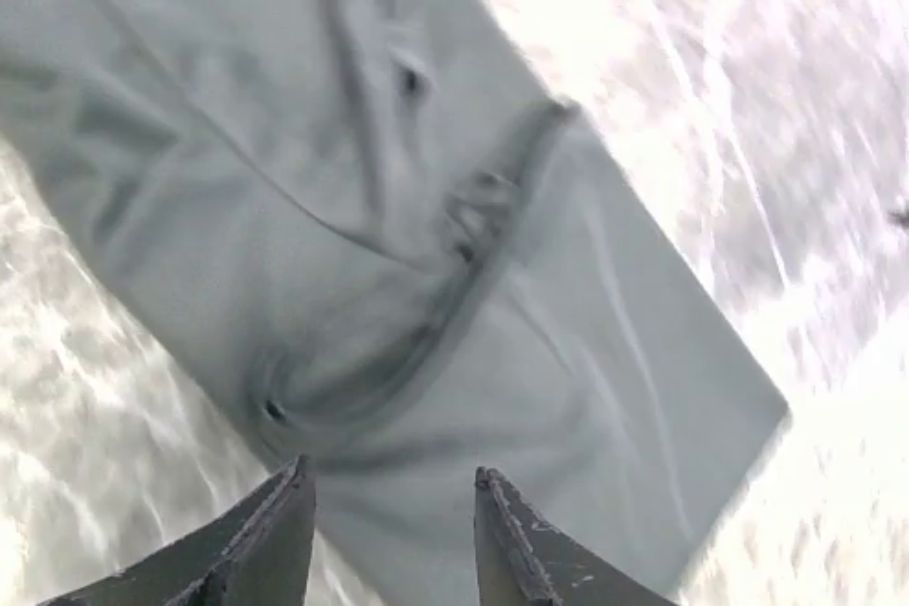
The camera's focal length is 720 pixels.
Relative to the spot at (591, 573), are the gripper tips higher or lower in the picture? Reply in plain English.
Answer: In the picture, the gripper tips appear higher than the spot at (591, 573).
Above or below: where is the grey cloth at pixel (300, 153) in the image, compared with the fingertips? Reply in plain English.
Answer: The grey cloth at pixel (300, 153) appears above the fingertips in the image.
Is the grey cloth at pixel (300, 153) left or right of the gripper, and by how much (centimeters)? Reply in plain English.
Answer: Roughly 4.2 cm left for the grey cloth at pixel (300, 153).
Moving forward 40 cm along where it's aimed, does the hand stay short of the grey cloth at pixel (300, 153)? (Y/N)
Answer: N
